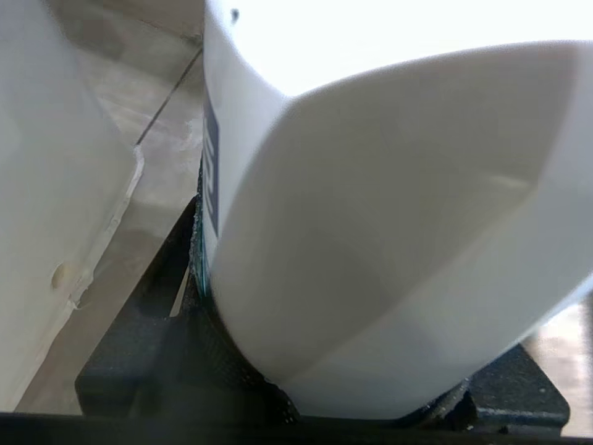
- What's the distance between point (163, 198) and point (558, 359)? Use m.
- ~0.332 m.
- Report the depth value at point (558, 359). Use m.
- ~0.287 m.
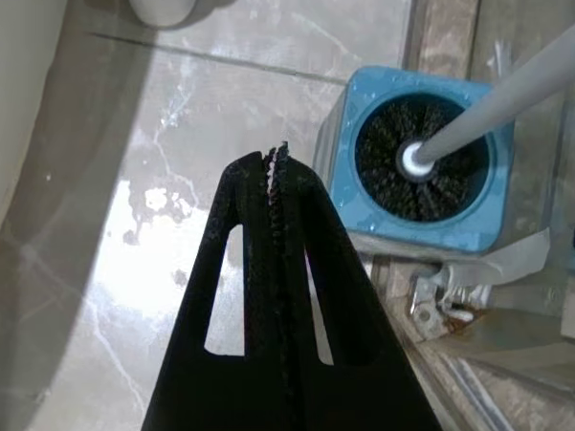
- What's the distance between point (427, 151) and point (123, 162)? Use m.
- ~0.283 m.
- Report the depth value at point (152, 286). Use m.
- ~0.533 m.
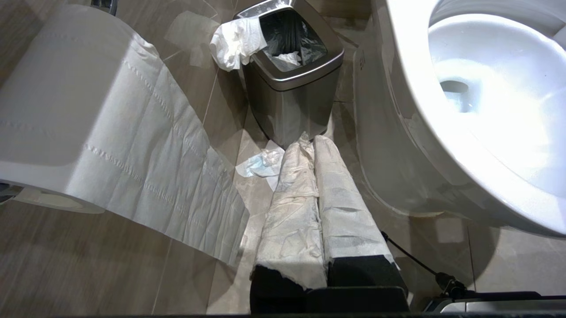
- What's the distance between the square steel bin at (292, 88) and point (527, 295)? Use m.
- ~0.542 m.
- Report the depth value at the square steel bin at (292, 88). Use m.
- ~0.581 m.
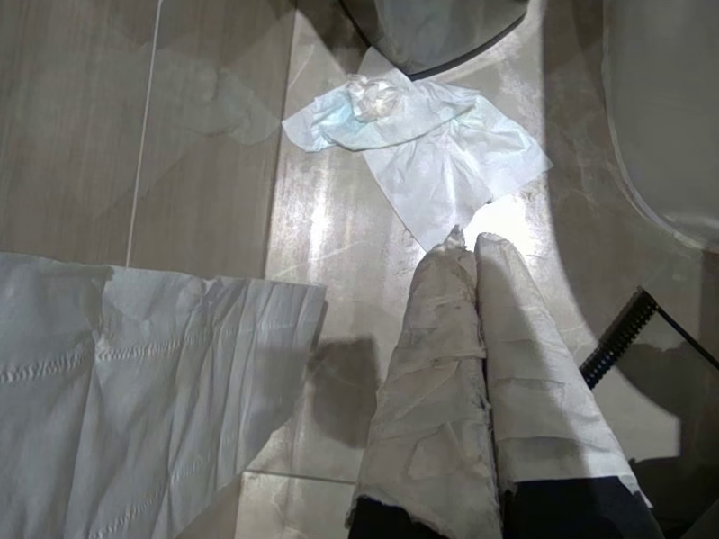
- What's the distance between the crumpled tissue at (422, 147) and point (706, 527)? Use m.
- ~0.443 m.
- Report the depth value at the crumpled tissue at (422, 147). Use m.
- ~0.632 m.
